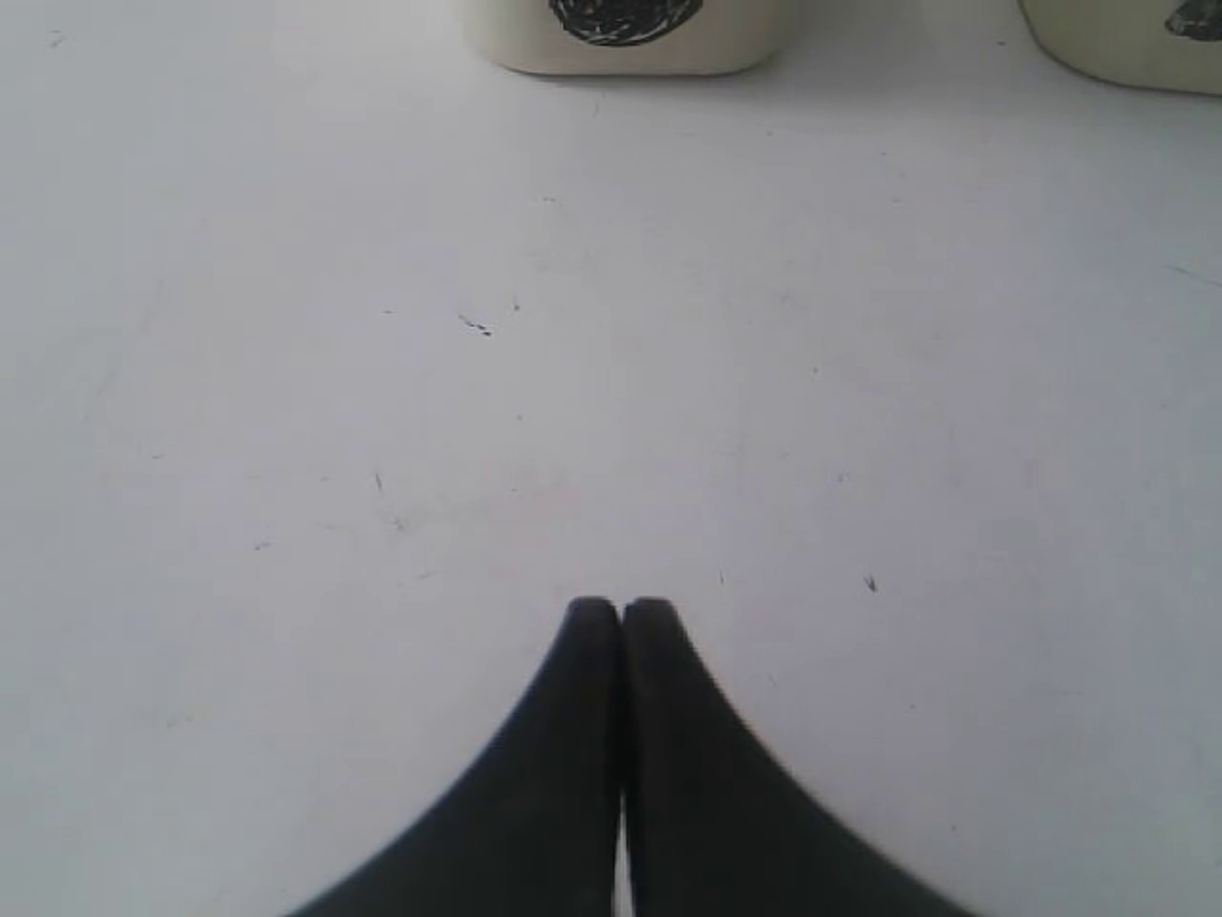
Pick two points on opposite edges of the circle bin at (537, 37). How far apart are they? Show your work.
Physical span ≈ 14.0 cm
Edges: (468, 37), (779, 37)
Apparent span = 779 - 468 = 311 px
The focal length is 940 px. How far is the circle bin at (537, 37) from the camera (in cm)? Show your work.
Distance from the camera = focal length * physical span / apparent span = 940 * 14.0 / 311 = 42.3 cm
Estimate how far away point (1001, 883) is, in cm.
20.4
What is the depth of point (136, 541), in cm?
24.6
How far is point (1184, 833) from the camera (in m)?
0.214
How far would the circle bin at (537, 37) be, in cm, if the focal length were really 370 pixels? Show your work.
Distance from the camera = focal length * physical span / apparent span = 370 * 14.0 / 311 = 16.7 cm
